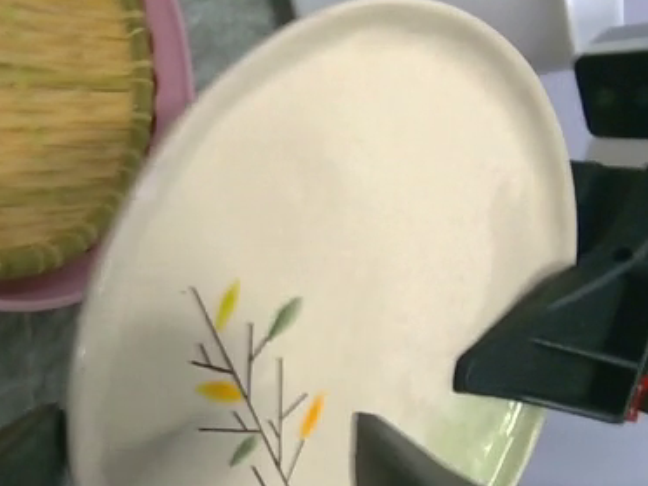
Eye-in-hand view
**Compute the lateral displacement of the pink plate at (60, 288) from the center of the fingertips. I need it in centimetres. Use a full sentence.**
The lateral move that lines the hand up with the pink plate is 5.9 cm to the left.

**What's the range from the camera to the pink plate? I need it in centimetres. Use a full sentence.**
The pink plate lies at roughly 24.3 cm from the camera.

